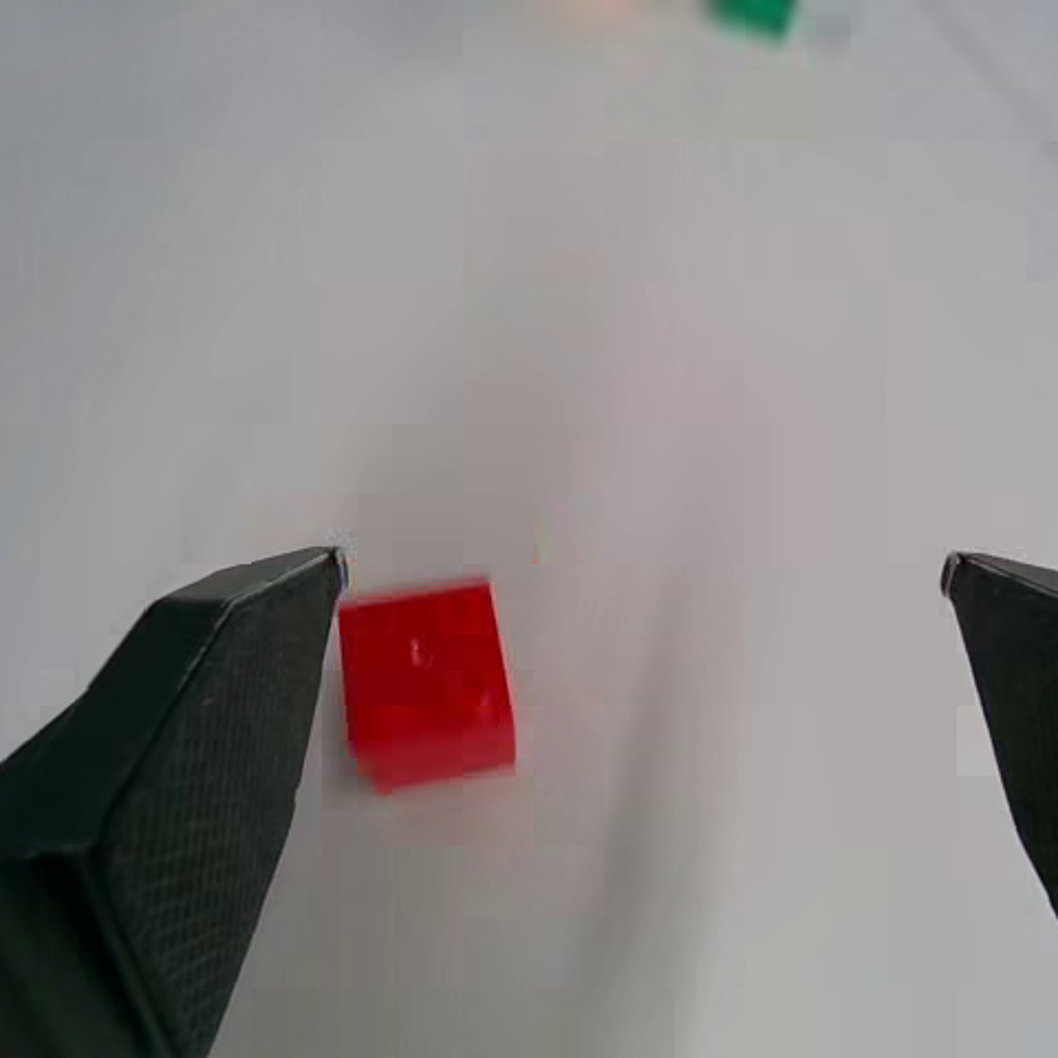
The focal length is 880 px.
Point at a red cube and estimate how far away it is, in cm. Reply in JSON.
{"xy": [424, 682], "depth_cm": 15.6}
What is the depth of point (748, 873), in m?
0.17
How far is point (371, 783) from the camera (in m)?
0.17
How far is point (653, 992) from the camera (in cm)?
15.7
